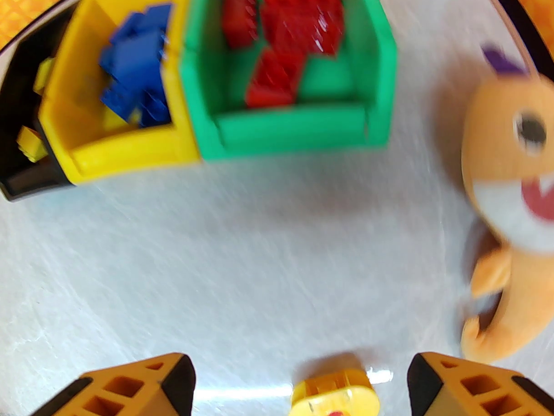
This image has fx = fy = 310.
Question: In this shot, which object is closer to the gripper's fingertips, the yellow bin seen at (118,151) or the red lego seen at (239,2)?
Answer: the yellow bin

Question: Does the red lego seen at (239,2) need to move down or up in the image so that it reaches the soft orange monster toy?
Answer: down

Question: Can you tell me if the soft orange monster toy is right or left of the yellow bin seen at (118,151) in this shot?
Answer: right

